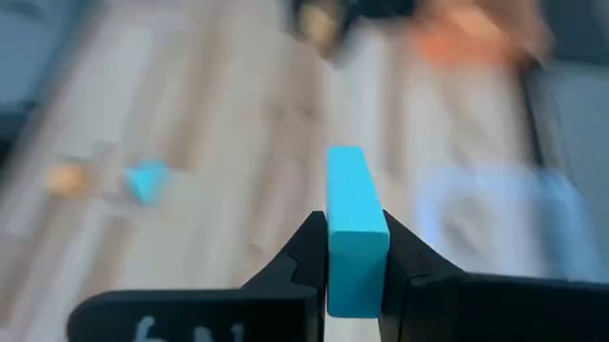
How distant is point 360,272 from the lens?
0.247 ft

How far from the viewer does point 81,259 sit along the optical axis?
37.5cm

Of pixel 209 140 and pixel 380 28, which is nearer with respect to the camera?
pixel 209 140

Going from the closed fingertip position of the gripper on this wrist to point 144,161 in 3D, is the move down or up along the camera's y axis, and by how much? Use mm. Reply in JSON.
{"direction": "up", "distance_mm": 34}

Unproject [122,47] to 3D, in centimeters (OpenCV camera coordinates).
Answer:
(-30.6, -21.1, 50.8)

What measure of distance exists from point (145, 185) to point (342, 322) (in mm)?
299

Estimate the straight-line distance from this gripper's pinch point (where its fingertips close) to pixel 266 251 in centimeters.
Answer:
30.2

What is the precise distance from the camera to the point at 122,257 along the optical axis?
379 mm

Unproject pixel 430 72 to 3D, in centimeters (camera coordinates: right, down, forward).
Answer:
(21.9, -17.4, 52.8)

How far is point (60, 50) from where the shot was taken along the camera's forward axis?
496 millimetres

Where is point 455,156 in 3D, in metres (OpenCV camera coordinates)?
(0.230, -0.025, 0.466)

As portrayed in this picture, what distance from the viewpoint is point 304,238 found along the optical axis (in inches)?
3.18

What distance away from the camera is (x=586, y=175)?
1.522 ft

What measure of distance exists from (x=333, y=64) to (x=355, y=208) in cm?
48.2

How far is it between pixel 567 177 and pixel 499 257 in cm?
18.2

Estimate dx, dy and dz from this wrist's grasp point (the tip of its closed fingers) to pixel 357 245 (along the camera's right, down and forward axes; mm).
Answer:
(2, -1, -35)

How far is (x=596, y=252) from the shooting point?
421 millimetres

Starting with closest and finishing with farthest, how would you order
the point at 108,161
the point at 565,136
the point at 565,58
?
the point at 108,161 < the point at 565,136 < the point at 565,58

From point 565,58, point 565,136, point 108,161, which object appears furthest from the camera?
point 565,58

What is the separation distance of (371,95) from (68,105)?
1.544 ft

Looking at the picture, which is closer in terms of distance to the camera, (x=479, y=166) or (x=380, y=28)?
(x=479, y=166)

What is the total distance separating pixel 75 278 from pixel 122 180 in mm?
132

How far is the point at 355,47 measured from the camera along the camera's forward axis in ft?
1.77

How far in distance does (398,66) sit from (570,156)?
304mm

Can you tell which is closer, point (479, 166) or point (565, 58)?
point (479, 166)

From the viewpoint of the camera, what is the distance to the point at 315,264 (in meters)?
0.07

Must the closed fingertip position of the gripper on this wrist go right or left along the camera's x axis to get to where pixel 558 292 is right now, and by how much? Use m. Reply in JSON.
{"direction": "right", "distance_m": 0.018}
